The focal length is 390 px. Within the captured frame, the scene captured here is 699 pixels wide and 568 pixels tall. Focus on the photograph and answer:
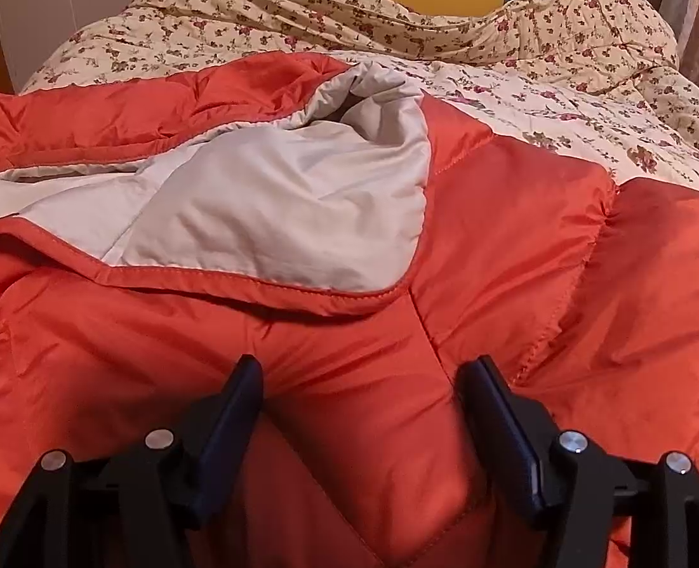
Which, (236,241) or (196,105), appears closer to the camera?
(236,241)

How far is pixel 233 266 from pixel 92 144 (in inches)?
4.39

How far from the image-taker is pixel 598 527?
1.74 inches

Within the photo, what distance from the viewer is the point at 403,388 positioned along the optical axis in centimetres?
10.2

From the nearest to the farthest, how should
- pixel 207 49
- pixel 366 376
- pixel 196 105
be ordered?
pixel 366 376, pixel 196 105, pixel 207 49

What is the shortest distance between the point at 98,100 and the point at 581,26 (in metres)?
0.939

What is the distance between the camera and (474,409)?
9.4 centimetres

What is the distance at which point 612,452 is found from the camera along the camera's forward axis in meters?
0.077

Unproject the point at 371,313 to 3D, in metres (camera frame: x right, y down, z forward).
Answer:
(0.006, 0.009, 0.115)

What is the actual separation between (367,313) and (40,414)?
0.109 m

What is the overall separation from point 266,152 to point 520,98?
1.422 ft

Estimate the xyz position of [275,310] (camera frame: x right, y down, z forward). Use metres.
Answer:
(-0.022, 0.008, 0.117)

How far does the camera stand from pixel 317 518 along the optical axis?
0.273ft

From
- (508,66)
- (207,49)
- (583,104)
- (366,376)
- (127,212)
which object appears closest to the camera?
(366,376)

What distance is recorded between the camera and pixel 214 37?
2.080ft

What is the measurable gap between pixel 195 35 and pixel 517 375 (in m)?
0.811

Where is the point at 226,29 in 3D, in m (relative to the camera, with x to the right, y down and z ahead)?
(-0.254, -0.512, 0.643)

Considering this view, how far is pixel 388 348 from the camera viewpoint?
0.111 meters

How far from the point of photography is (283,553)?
0.249 feet

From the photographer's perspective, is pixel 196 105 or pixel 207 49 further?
pixel 207 49

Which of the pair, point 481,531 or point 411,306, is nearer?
point 481,531

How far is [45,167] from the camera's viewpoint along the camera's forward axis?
140 millimetres
